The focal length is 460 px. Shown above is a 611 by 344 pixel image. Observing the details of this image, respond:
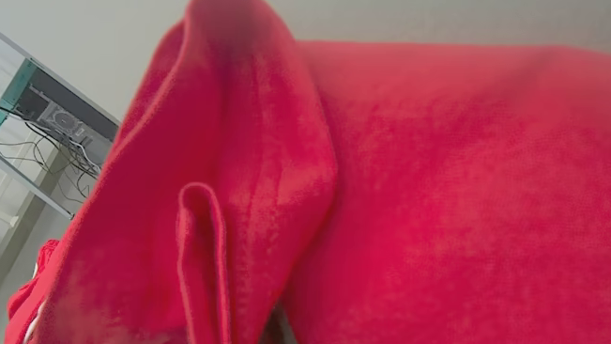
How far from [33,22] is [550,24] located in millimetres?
1008

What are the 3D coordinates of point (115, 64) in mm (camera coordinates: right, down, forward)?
(-400, -227, 990)

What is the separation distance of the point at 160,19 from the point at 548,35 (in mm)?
782

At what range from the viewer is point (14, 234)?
216.3cm

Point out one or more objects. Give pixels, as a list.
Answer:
- red cloth [526,264]

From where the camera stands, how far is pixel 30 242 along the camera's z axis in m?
2.108

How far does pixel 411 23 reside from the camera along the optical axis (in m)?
0.273

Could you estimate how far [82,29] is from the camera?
92.8 cm

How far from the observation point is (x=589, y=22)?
19.1 cm

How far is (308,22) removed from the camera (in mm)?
389

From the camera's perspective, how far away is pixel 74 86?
106.5 cm

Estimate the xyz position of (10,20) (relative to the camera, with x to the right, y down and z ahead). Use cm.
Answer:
(-60.5, -31.6, 94.6)

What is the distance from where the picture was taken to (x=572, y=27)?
0.194m
